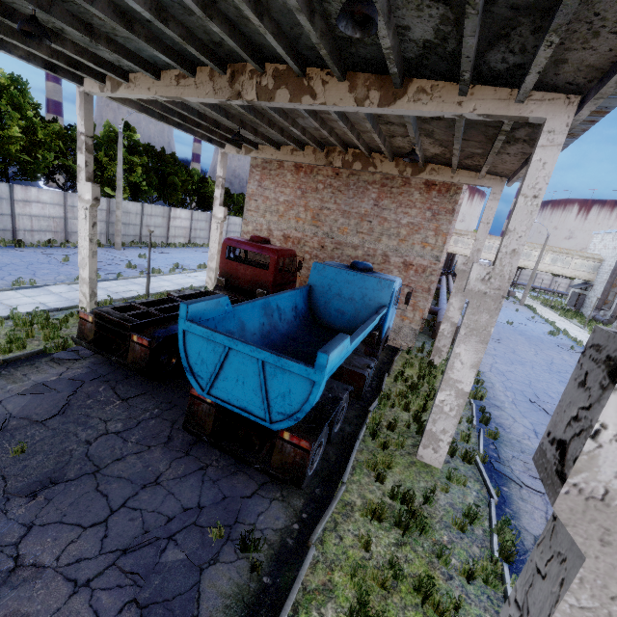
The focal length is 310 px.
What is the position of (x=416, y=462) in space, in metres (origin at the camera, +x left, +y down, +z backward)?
(-2.64, 3.74, -7.51)

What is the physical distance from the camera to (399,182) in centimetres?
1379

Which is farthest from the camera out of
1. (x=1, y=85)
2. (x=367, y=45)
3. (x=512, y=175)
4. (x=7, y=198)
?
(x=1, y=85)

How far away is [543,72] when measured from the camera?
5.08 m

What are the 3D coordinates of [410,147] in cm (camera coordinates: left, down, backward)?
(-372, -590, -1127)

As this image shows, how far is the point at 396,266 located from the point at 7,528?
1412 cm

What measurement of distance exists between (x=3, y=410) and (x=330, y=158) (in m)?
13.9

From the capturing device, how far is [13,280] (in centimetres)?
1398

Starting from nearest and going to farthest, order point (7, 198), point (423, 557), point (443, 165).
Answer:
point (423, 557), point (443, 165), point (7, 198)

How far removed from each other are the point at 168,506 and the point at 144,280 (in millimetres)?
15371

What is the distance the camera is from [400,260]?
47.1 ft

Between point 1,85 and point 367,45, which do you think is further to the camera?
point 1,85

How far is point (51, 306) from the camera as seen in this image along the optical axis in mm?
12086

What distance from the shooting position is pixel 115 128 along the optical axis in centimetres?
2745

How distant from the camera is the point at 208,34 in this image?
6.68 metres

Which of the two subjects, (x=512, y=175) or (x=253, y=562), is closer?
(x=253, y=562)

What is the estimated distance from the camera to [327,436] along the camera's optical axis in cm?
662

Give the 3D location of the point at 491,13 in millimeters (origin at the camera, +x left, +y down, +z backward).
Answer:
(-2454, -3970, -4145)

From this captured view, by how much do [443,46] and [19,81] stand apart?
28203 millimetres

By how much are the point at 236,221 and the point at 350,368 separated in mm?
35531

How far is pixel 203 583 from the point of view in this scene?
430 centimetres

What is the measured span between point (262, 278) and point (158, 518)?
9230mm

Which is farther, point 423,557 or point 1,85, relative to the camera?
point 1,85
